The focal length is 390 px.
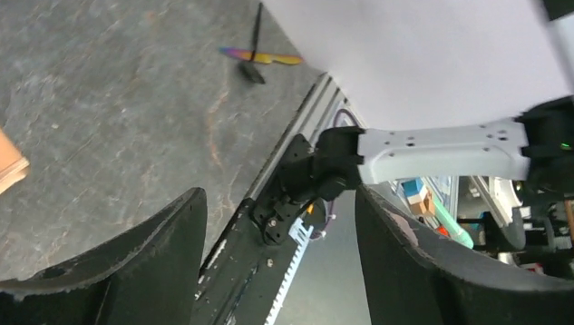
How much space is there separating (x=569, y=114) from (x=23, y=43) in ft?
1.929

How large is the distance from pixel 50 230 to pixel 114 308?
0.355 m

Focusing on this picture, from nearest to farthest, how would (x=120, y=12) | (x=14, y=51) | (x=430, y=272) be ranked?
1. (x=430, y=272)
2. (x=14, y=51)
3. (x=120, y=12)

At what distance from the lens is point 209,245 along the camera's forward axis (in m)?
0.493

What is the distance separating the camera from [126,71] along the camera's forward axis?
1.540 feet

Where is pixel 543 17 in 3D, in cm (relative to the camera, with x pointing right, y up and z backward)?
(20.0, 11.3, -29.9)

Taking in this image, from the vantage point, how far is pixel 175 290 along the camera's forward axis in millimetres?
106

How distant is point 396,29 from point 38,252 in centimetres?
64.3

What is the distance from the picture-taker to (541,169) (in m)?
0.425

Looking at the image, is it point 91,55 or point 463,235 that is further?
point 463,235

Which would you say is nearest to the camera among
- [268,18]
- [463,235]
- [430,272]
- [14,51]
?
[430,272]

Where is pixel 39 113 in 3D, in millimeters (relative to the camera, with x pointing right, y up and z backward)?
(-247, 48, -383)

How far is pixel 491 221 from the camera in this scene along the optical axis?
1636 mm

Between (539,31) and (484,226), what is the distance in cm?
122.3

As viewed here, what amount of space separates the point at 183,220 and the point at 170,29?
49.0 cm

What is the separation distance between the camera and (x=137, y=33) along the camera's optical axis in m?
0.496

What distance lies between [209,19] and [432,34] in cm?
39.2

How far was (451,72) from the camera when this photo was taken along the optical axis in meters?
0.728

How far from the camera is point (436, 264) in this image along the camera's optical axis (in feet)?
0.248

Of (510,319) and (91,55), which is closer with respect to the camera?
(510,319)

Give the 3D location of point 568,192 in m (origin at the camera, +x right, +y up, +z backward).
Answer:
(0.311, -0.032, -0.435)

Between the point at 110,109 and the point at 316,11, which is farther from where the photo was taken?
the point at 316,11

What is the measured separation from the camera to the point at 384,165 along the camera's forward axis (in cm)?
50.1
